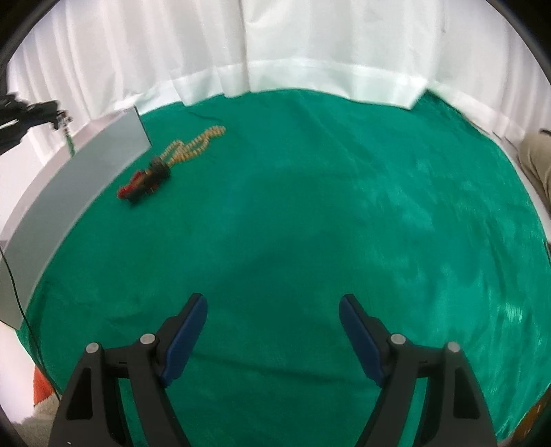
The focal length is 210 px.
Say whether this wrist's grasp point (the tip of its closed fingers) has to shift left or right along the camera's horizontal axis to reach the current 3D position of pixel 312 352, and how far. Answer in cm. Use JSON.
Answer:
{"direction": "right", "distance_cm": 2.5}

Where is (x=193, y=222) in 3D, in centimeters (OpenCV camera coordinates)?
(-8.1, -1.2, 20.3)

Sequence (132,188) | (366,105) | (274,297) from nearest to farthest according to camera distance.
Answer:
1. (274,297)
2. (132,188)
3. (366,105)

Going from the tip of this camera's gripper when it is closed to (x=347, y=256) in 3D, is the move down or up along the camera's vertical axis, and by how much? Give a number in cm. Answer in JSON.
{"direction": "up", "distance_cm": 2.0}

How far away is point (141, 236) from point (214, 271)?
0.107m

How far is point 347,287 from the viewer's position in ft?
0.481

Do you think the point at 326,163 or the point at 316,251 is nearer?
the point at 316,251

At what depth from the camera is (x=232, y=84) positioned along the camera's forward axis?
16.48 inches

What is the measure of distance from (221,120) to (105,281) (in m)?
0.337

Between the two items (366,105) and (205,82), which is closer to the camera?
(366,105)

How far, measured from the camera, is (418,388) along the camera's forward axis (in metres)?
0.092

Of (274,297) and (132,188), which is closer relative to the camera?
(274,297)

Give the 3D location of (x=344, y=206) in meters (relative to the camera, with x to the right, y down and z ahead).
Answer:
(0.068, -0.027, 0.192)

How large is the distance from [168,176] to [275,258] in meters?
0.203

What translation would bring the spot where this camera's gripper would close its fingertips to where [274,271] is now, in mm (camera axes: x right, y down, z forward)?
(0, -8, 33)

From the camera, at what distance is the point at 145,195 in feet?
0.807

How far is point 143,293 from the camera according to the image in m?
0.159

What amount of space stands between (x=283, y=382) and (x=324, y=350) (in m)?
0.035

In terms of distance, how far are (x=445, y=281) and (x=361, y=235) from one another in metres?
0.090

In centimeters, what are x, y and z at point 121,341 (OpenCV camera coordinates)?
(-13.2, 9.2, 13.1)

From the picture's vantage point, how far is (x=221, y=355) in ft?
0.416

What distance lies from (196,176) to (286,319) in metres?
0.206

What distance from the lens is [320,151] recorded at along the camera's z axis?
24.6 cm

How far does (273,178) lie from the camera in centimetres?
22.7

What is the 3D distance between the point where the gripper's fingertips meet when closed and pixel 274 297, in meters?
0.022

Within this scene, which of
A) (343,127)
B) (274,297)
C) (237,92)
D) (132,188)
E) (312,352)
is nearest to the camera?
(312,352)

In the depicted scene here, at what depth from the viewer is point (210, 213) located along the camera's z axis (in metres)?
0.208
